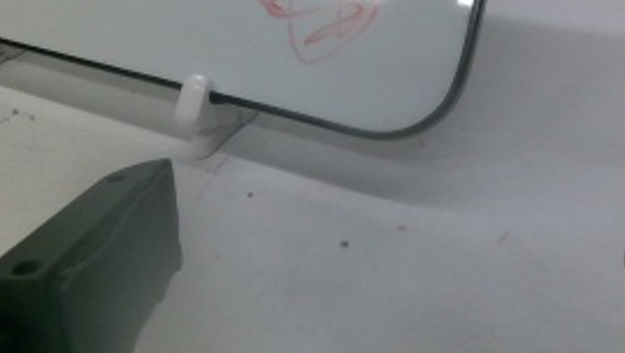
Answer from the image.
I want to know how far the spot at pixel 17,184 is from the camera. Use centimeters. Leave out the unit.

22.6

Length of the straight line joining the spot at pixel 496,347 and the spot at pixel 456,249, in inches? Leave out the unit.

1.5

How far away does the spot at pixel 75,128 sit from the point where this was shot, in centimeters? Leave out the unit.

25.2

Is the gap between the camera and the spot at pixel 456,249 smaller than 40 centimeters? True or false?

true

